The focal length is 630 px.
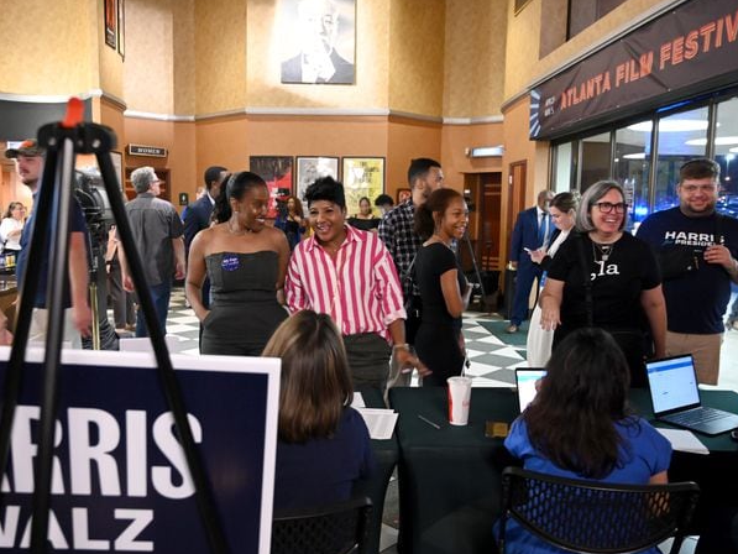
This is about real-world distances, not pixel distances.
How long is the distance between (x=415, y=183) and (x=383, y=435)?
2429 millimetres

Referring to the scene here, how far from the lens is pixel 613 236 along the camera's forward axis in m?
2.77

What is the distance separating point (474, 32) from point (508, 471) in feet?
37.3

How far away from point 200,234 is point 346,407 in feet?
5.12

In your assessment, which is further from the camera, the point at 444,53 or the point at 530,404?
the point at 444,53

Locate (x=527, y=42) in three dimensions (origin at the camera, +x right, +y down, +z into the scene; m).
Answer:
(2.11, -3.14, 8.61)

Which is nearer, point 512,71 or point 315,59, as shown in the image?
point 512,71

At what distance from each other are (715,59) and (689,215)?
153 cm

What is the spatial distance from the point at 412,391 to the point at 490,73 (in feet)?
33.6

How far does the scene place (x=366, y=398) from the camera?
2.40 metres

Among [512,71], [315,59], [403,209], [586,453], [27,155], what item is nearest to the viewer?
[586,453]

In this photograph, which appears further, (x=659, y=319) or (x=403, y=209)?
(x=403, y=209)

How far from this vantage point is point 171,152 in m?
11.9

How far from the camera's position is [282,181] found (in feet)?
36.7

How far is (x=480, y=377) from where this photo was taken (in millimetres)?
5283

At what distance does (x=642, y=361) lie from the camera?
2724 millimetres

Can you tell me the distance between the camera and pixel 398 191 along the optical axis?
11.3 meters

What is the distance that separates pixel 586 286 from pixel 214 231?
5.51 feet

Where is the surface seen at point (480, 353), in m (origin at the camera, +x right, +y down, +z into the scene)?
(1.08, 0.75, 6.25)

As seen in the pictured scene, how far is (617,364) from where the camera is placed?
167cm

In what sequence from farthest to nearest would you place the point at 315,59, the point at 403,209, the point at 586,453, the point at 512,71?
the point at 315,59 → the point at 512,71 → the point at 403,209 → the point at 586,453

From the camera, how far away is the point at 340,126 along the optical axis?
1112 centimetres

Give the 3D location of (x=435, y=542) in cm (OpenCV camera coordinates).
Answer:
(21, 84, 201)
